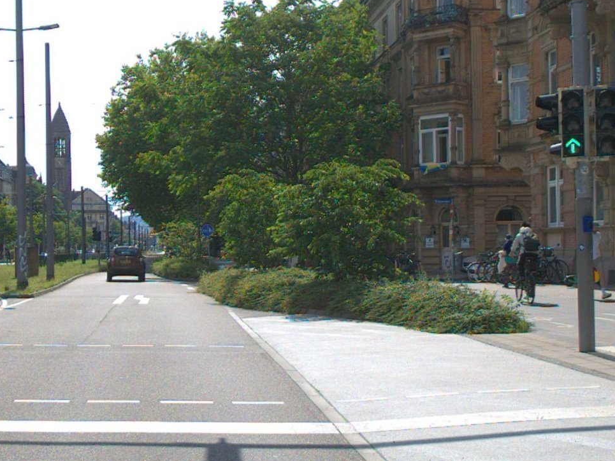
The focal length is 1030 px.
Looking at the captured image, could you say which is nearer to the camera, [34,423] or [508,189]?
[34,423]

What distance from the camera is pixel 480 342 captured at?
588 inches

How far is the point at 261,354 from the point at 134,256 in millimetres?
33837

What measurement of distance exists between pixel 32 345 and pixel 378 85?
1558 inches

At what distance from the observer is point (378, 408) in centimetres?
962

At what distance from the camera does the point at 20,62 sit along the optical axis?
33569mm

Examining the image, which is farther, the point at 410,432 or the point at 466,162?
the point at 466,162

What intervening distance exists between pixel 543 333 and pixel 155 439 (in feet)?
30.5

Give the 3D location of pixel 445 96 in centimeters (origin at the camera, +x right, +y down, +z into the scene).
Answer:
(670, -624, 5135)

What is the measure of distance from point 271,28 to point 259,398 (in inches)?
1931

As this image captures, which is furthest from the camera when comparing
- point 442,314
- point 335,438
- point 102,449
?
point 442,314

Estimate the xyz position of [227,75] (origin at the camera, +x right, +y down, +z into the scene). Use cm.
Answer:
(-430, -789, 5494)

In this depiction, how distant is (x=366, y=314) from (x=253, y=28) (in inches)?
1430

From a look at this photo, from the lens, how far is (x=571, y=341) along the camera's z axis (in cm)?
1472

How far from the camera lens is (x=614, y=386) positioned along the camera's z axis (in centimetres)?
1023

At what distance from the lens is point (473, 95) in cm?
5180

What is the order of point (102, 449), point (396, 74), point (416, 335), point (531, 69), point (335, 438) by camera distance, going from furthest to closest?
point (396, 74) → point (531, 69) → point (416, 335) → point (335, 438) → point (102, 449)

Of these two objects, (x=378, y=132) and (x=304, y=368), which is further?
(x=378, y=132)

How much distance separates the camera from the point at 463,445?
7.82 meters

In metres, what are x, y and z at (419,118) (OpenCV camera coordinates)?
(5.52, -5.35, 52.26)

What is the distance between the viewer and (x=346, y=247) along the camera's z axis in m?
22.9

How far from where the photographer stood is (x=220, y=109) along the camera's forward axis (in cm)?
5442

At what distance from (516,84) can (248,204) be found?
1270 cm
